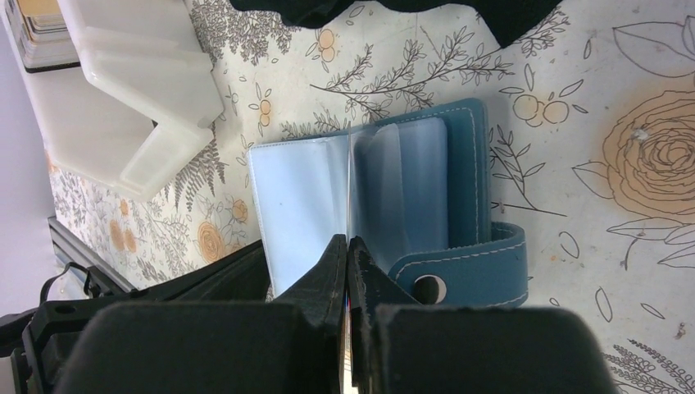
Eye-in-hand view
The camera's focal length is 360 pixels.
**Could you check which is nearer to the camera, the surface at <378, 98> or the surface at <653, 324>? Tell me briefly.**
The surface at <653, 324> is closest.

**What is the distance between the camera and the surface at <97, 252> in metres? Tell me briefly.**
Its depth is about 0.486 m.

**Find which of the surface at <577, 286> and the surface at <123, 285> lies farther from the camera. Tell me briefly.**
Farther: the surface at <123, 285>

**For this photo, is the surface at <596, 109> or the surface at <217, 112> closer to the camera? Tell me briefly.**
The closer one is the surface at <596, 109>.

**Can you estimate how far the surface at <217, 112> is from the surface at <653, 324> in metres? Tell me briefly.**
0.254 m or so.

